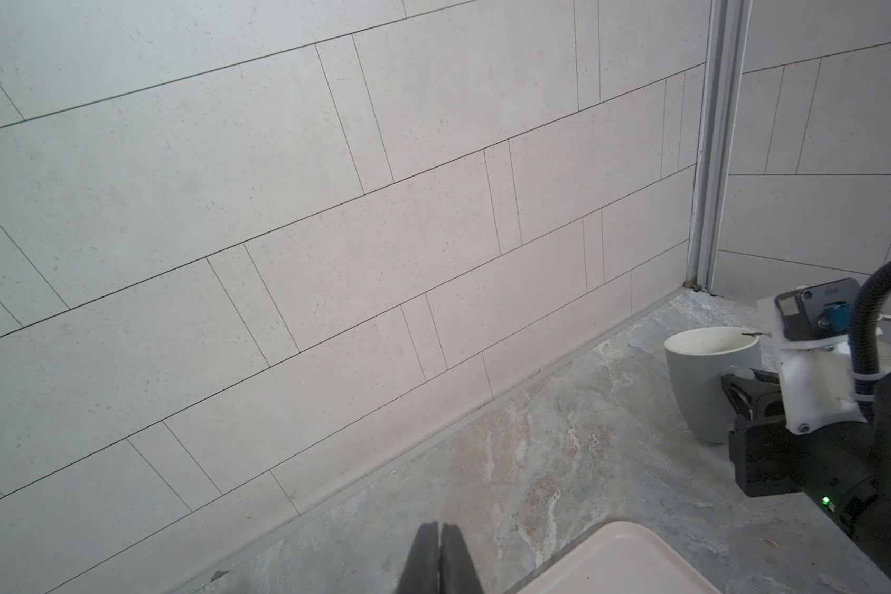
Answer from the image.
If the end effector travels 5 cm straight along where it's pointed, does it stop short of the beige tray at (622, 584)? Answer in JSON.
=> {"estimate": true}
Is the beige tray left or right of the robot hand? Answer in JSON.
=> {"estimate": "right"}
